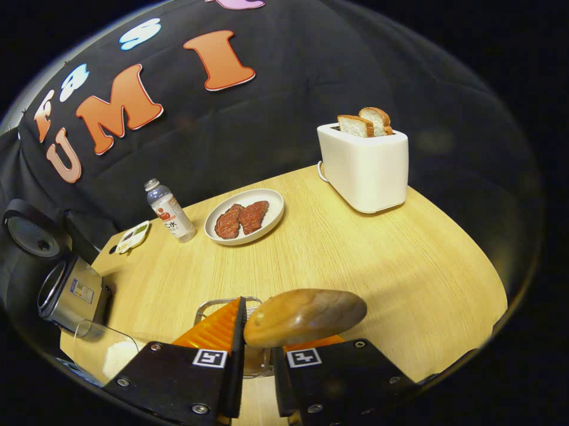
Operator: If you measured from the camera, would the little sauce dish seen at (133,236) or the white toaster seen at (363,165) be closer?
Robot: The white toaster
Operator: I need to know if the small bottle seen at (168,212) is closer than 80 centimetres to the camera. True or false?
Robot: True
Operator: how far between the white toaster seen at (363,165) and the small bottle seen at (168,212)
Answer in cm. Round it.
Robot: 42 centimetres
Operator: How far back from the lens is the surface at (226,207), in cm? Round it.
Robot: 49 centimetres
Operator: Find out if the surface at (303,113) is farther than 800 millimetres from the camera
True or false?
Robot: False
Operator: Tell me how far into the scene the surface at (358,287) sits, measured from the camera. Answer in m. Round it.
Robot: 0.23 metres
